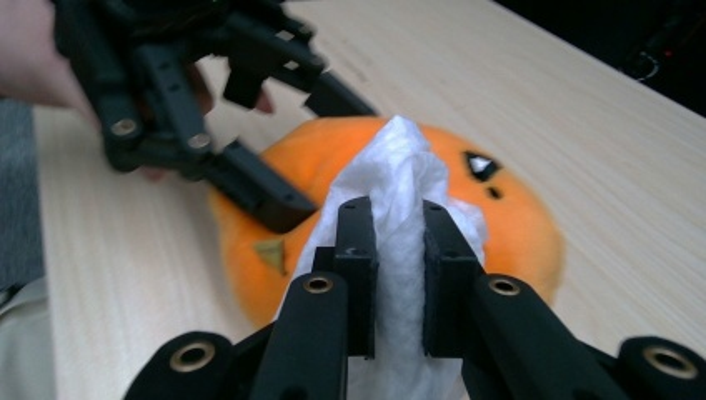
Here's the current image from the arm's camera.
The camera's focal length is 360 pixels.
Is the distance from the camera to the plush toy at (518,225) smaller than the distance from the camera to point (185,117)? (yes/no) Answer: Yes.
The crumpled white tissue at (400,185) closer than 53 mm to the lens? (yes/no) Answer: No.
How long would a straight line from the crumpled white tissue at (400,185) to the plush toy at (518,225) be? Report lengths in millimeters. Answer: Close to 38 mm.
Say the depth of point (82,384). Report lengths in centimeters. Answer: 15.2 cm or so.
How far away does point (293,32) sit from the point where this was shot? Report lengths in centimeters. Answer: About 18.0 cm.
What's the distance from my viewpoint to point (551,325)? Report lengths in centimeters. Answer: Its depth is about 5.6 cm.
